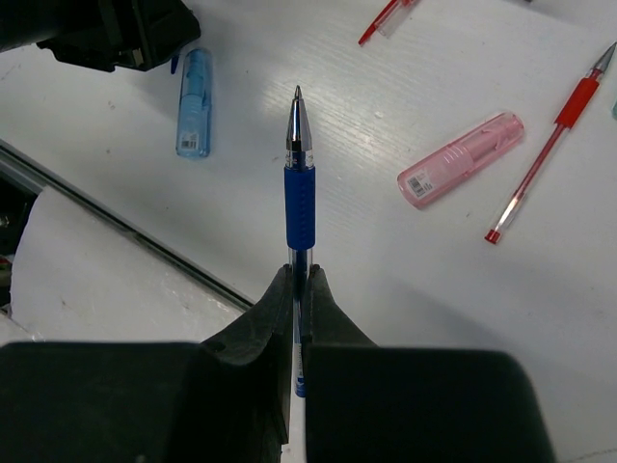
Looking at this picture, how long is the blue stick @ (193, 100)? 85 mm
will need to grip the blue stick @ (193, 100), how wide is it 25 mm
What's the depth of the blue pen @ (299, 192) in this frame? 126 mm
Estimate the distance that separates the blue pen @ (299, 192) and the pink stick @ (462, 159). 158 mm
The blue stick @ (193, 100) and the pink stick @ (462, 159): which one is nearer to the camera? The pink stick
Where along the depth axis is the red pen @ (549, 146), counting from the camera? 235 mm
